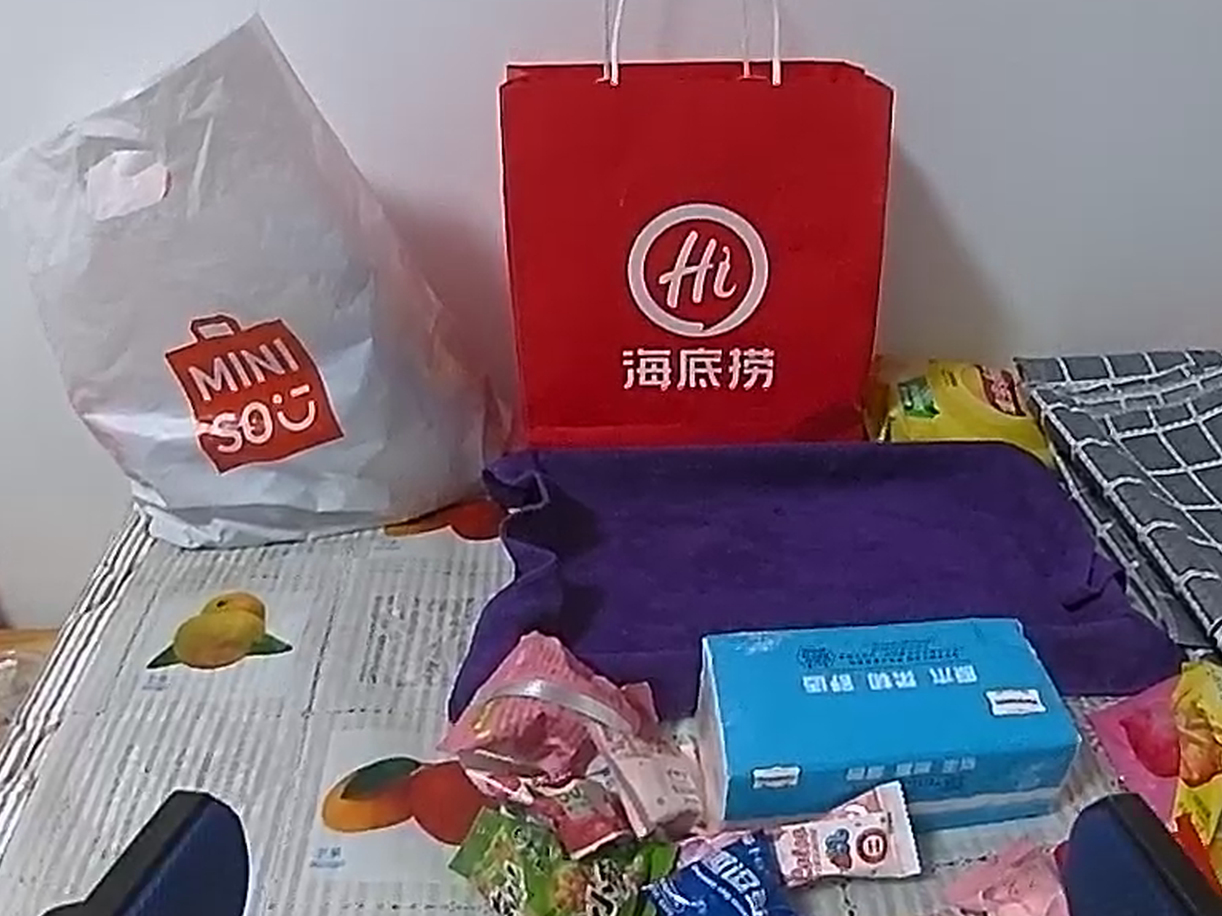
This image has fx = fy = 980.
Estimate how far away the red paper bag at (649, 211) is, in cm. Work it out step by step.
True span ≈ 22.5 cm
Edges: (504, 211), (885, 211)
Span in the image = 885 − 504 = 381 px
Depth = focal length × true span ÷ span in the image = 980 × 22.5 ÷ 381 = 57.9 cm
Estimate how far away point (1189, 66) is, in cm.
63.1
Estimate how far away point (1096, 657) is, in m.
0.474
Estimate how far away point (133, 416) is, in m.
0.543
